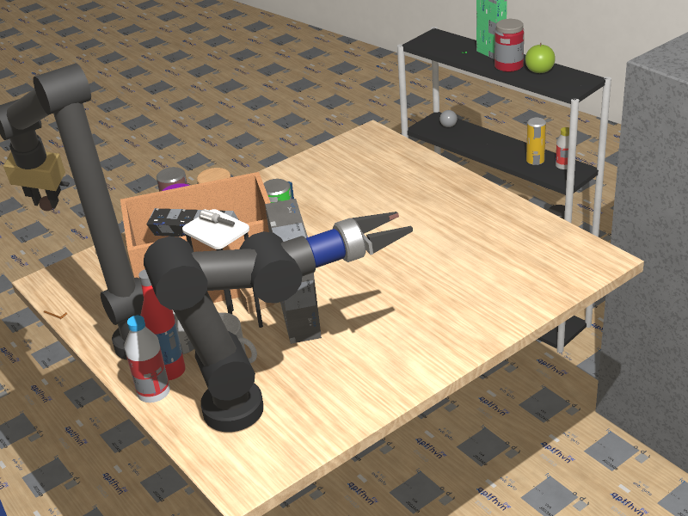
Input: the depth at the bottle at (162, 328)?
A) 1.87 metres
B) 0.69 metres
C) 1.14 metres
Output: A
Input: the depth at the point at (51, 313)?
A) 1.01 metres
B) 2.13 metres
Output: B
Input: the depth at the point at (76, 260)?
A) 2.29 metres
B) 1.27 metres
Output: A
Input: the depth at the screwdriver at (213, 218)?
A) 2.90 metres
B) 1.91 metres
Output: B
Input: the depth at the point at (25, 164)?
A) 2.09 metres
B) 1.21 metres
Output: A
